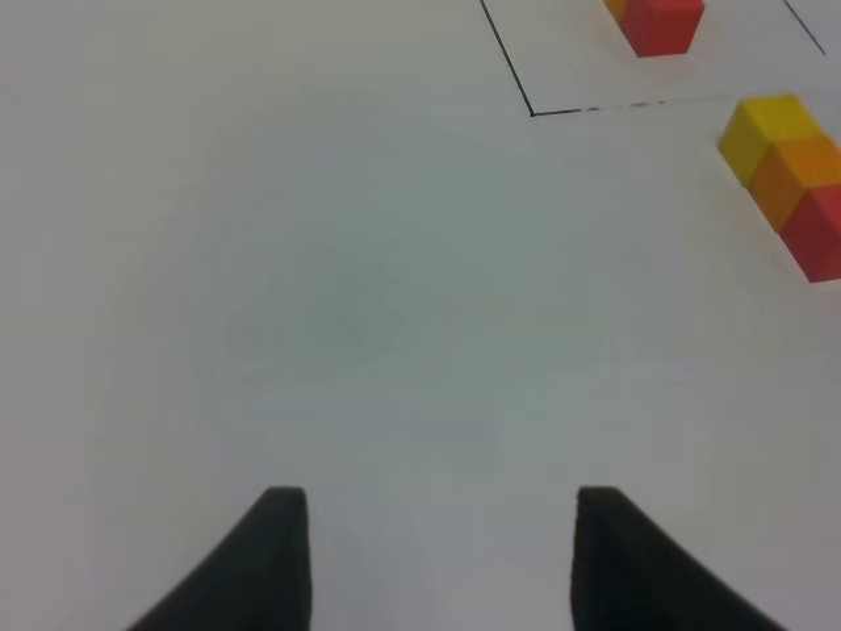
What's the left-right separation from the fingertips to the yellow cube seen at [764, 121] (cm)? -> For the fingers to line up with the yellow cube seen at [764, 121], the hand should shift 20.6 centimetres to the right.
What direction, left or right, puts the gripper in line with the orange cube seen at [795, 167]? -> To center on the orange cube seen at [795, 167], the arm must translate right.
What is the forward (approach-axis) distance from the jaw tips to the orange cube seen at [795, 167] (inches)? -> The along-axis distance from the fingertips to the orange cube seen at [795, 167] works out to 14.4 inches.
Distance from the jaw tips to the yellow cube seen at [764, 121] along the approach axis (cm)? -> For the fingertips to be even with the yellow cube seen at [764, 121], the arm must advance 39.9 centimetres.
